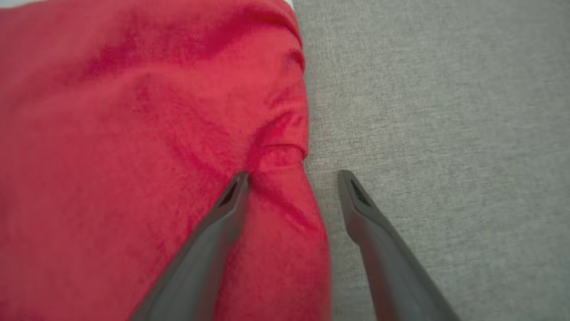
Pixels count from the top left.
<question>Can you tell how far point [462, 304] is from the camera?
[1] 12.7 cm
[2] 8.9 cm
[3] 26.4 cm
[4] 18.3 cm</question>
<answer>[2]</answer>
<question>How far is point [260, 222] from where the picture was taken?
[1] 5.3 cm
[2] 2.9 cm
[3] 1.5 cm
[4] 9.7 cm</question>
<answer>[4]</answer>
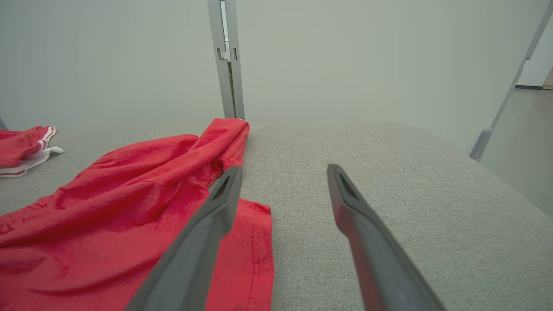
<question>Can you tell how far point [149, 239] is from the camera?
[1] 20.5 cm
[2] 33.4 cm
[3] 12.5 cm</question>
<answer>[1]</answer>
<question>How far is point [413, 183] from where the picture was taken?
[1] 14.1 cm
[2] 65.4 cm
[3] 30.3 cm</question>
<answer>[3]</answer>
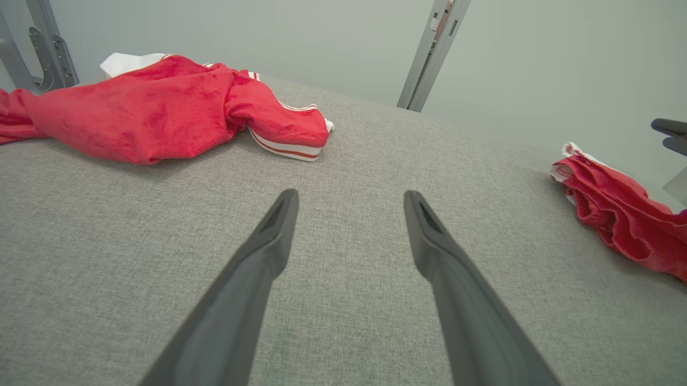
<question>Can you tell how far point [497, 43] is from the camera?
[1] 64.8 cm
[2] 32.2 cm</question>
<answer>[1]</answer>
<question>How far is point [372, 171] from where the picture was taken?
[1] 57.3 cm
[2] 119.0 cm
[3] 27.6 cm</question>
<answer>[3]</answer>
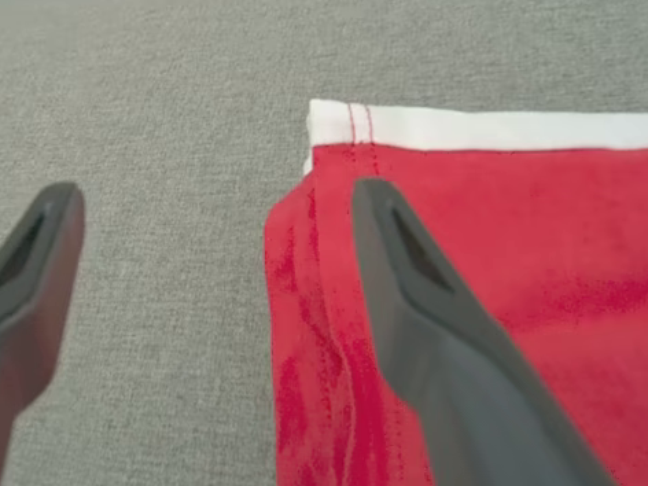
<question>Can you tell how far point [419, 95] is from the camera?
[1] 80.7 cm
[2] 55.6 cm
[3] 38.3 cm
[4] 26.4 cm</question>
<answer>[4]</answer>
<question>How far is point [150, 76] from where the picture was taken?
[1] 47.1 cm
[2] 30.5 cm</question>
<answer>[2]</answer>
